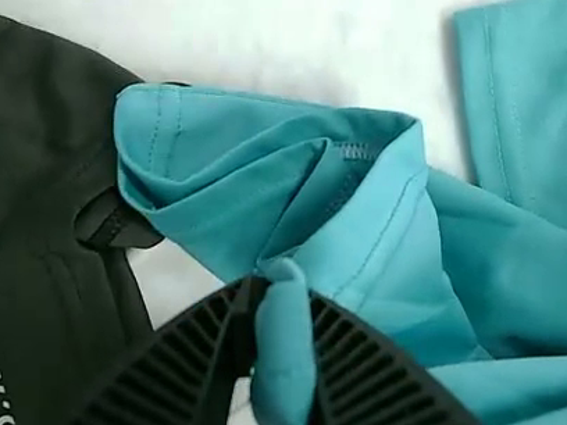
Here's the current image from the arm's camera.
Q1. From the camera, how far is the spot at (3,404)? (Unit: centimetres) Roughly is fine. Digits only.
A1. 22

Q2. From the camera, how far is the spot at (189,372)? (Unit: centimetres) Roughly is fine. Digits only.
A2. 10

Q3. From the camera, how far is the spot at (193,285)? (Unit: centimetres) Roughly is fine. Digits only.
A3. 23

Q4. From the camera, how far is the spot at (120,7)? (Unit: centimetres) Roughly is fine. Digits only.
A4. 21

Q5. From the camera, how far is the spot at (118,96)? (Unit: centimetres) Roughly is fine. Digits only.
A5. 19

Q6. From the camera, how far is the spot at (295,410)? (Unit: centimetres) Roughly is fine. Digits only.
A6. 10

